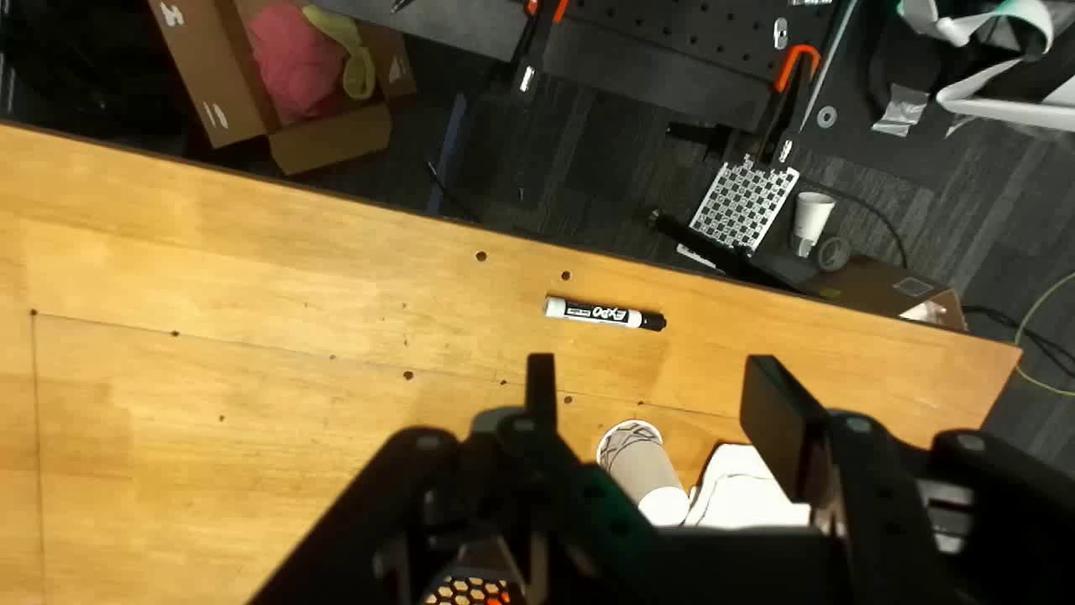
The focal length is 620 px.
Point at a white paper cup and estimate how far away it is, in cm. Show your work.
Position in the image: (632, 456)
Edge pixels: (611, 427), (686, 512)
Size in pixels = √((686 - 611)² + (512 - 427)²) = 113 px
Actual size ≈ 11.1 cm
Depth = focal length × actual size / size in pixels = 620 × 11.1 / 113 = 60.9 cm
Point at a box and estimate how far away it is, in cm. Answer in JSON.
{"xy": [203, 23], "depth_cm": 99.7}
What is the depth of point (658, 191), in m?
1.441
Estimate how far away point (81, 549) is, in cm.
57.6
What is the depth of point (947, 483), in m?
0.114
